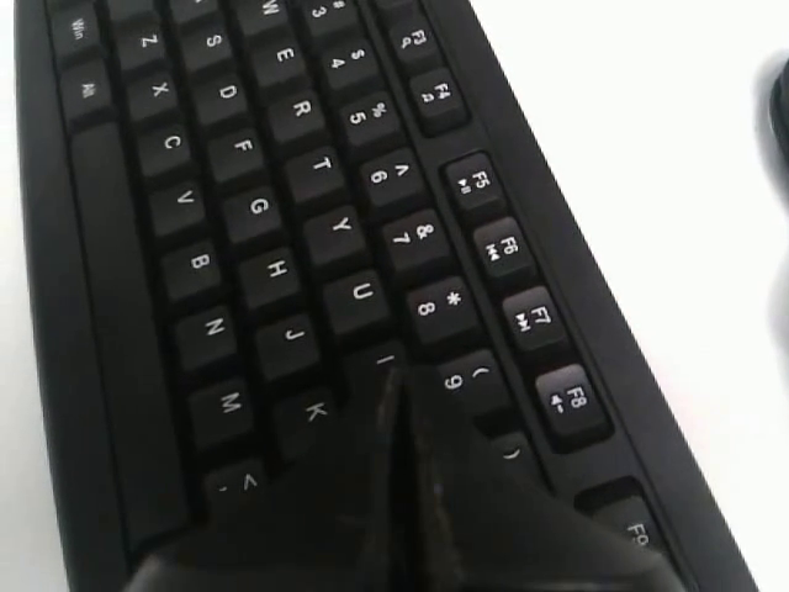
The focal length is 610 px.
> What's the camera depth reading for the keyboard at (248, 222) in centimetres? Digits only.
16
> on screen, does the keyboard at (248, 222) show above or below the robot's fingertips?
above
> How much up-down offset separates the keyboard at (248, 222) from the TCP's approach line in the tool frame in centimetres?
3 up
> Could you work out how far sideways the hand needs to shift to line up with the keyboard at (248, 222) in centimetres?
4 to the left
